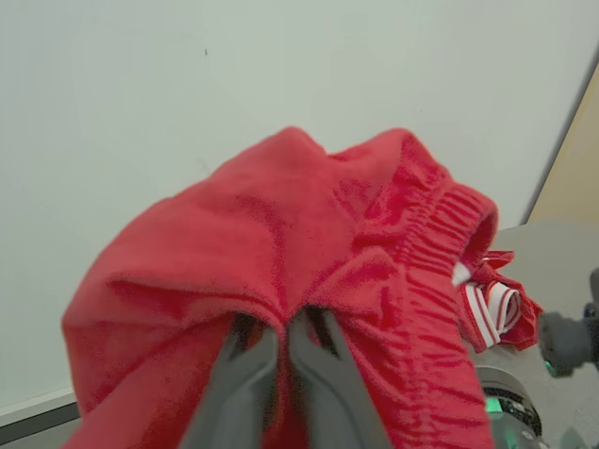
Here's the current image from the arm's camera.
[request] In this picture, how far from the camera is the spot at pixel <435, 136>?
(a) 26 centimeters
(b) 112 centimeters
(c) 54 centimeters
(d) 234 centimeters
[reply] (b) 112 centimeters
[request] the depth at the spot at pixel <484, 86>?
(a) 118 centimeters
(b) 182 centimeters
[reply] (a) 118 centimeters
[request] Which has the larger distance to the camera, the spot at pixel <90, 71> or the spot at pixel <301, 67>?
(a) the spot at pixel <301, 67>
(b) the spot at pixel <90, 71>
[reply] (a) the spot at pixel <301, 67>
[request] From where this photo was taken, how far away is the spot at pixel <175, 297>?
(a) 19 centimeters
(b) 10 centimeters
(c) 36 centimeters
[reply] (b) 10 centimeters
